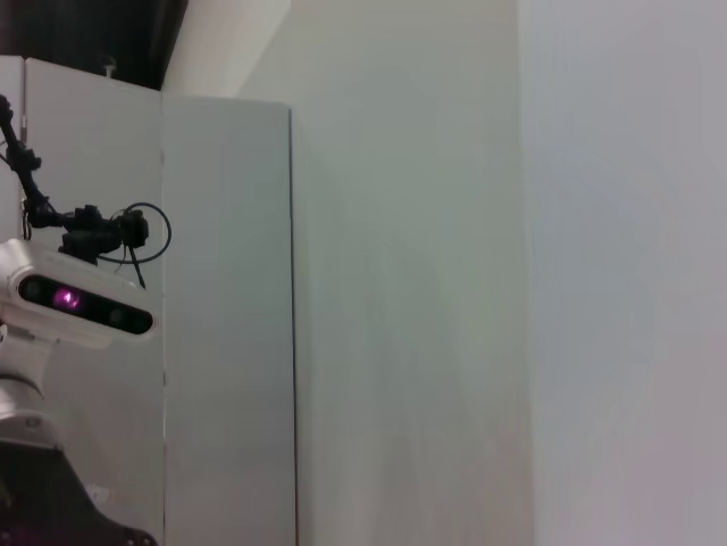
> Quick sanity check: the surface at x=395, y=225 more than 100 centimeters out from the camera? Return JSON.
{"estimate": true}
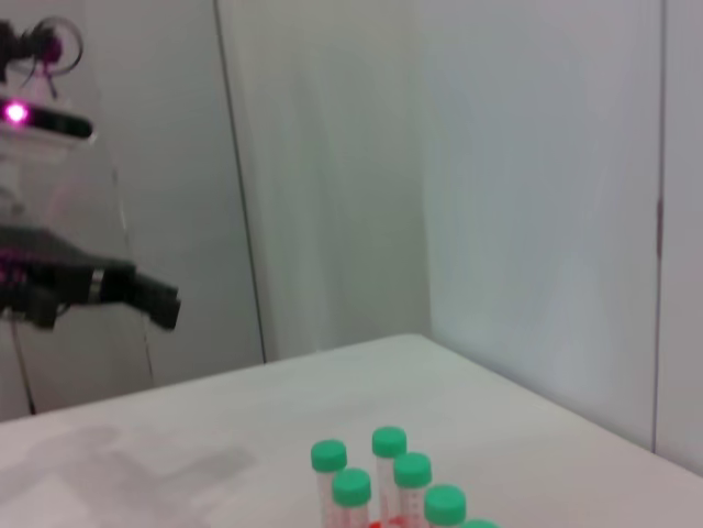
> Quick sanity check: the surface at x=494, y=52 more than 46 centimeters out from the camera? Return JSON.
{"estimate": true}
